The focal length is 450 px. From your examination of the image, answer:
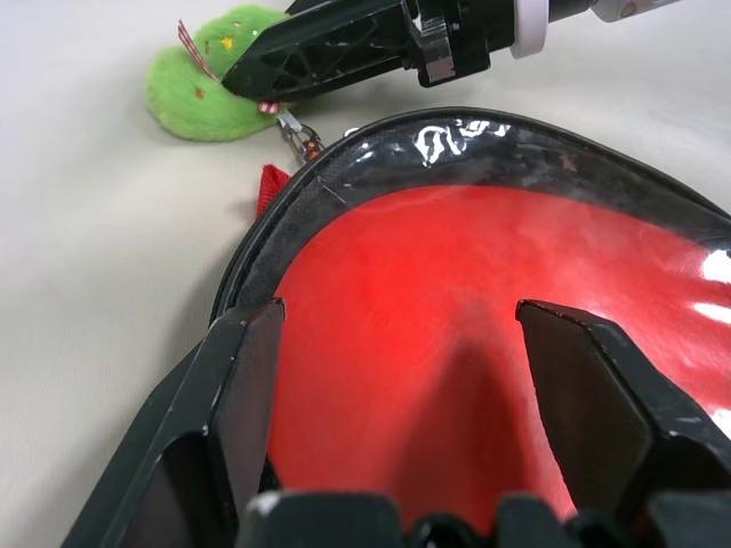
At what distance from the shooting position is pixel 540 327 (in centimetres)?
9.7

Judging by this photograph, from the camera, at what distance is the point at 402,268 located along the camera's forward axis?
133 mm

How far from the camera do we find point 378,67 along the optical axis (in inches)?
6.57

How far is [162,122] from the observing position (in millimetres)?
172

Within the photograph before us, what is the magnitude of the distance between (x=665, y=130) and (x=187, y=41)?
0.227 metres

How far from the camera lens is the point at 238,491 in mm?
67

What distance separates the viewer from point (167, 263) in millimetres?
143

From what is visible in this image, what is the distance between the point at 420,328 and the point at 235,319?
5.5 cm

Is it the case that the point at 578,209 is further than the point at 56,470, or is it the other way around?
the point at 578,209

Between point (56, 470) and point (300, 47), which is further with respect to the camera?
point (300, 47)

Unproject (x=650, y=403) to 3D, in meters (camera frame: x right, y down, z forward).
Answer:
(0.040, 0.018, 0.063)

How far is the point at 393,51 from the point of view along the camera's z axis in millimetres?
161

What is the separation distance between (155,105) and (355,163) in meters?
0.086

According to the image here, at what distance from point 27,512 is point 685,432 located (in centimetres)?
12.9

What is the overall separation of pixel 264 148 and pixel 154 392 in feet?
0.444

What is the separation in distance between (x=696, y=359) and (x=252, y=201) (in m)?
0.150

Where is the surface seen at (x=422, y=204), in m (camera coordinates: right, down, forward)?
(0.019, -0.024, 0.151)

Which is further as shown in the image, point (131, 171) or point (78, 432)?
point (131, 171)

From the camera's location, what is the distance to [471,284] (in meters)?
0.133

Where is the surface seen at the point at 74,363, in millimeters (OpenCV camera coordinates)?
(-79, 24, 121)

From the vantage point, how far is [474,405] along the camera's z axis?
0.355ft
